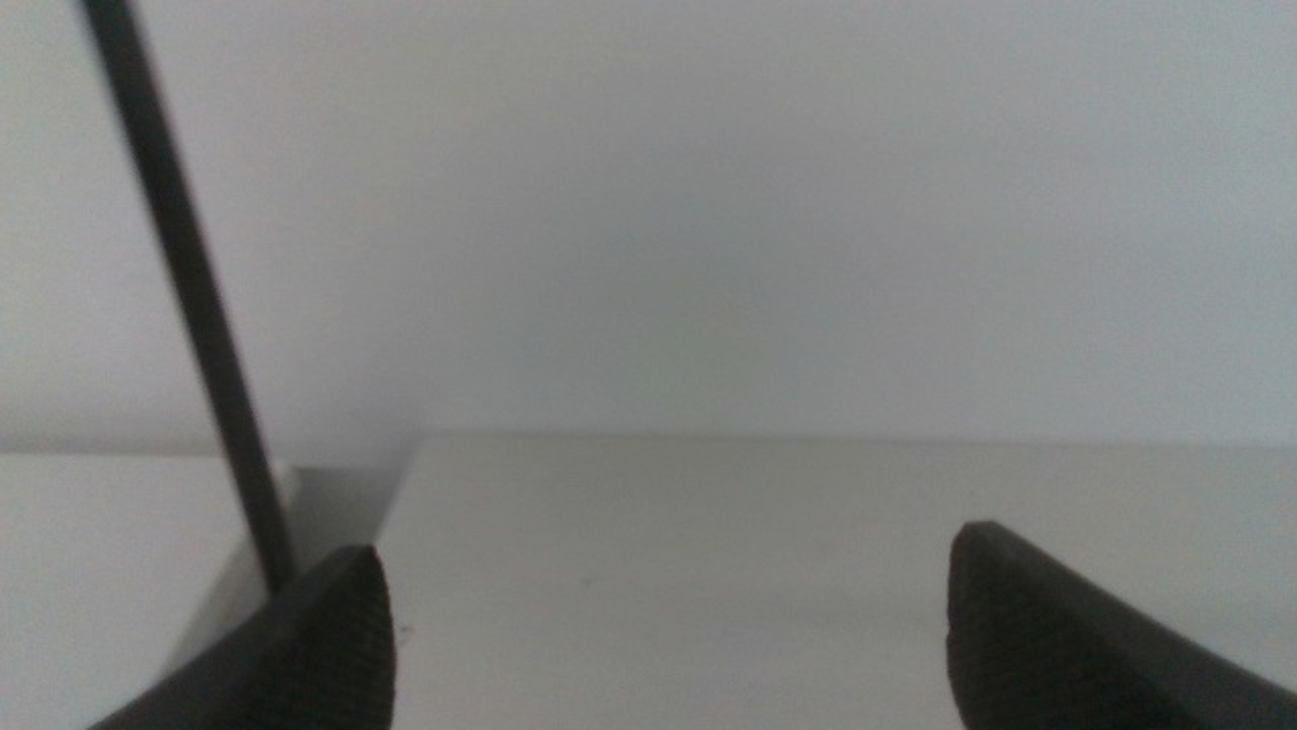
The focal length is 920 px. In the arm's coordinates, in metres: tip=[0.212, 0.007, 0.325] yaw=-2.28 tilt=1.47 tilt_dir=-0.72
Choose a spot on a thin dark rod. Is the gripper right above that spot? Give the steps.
Thin dark rod: pixel (195, 305)
Spot straight below the gripper: below the picture
Error right in the picture ≈ -0.222 m
Error up in the picture ≈ 0.326 m
Picture right, in the arm's axes = (cos(yaw), sin(yaw)) = (cos(-2.28), sin(-2.28)) = (-0.651, -0.759)
Picture up, in the arm's axes = (-sin(yaw), cos(yaw)) = (0.759, -0.651)
Move = error right · picture right + error up · picture up = -0.222 · (-0.651, -0.759) + 0.326 · (0.759, -0.651) = (0.392, -0.044) m
Goal = tip + move = (0.212, 0.007) + (0.392, -0.044) = (0.604, -0.037) m
Distance to move = √(0.392² + (-0.044)²) = 0.394 m
Lined up (within 0.02 m)? 0.394 ≥ 0.02, so no
